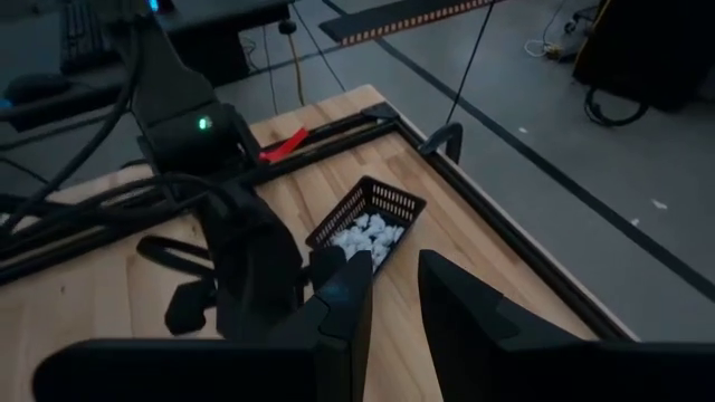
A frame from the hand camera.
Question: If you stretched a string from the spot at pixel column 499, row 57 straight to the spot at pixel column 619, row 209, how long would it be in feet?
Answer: 4.8 ft

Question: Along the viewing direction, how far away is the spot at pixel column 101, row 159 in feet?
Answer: 6.7 ft

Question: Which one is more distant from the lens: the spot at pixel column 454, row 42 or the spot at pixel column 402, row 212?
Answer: the spot at pixel column 454, row 42

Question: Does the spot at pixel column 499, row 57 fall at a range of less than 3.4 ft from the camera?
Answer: no

